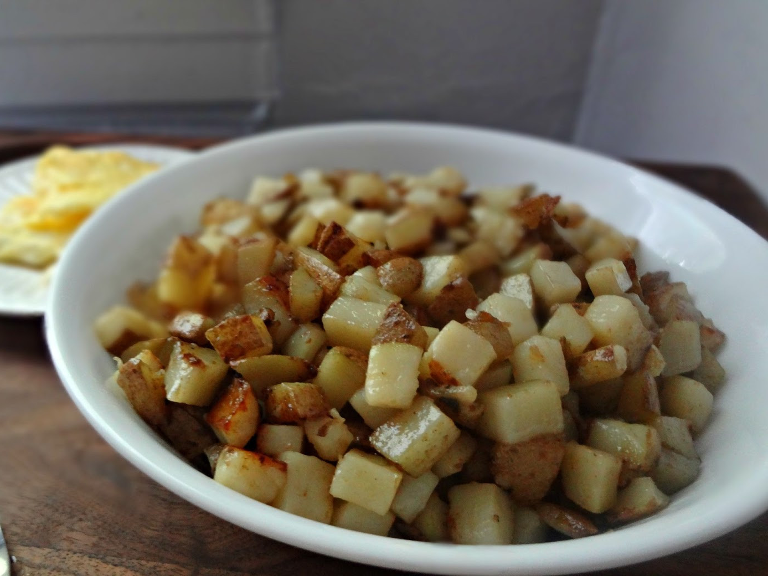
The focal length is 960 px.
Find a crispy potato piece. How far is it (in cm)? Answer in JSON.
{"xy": [528, 466], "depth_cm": 26.8}
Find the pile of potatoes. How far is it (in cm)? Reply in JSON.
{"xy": [422, 358], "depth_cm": 27.1}
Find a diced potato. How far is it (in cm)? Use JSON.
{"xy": [416, 436], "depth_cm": 26.4}
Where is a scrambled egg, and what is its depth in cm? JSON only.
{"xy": [54, 206], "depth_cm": 48.0}
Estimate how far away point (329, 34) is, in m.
0.681
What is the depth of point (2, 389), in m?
0.392
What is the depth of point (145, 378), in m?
0.288
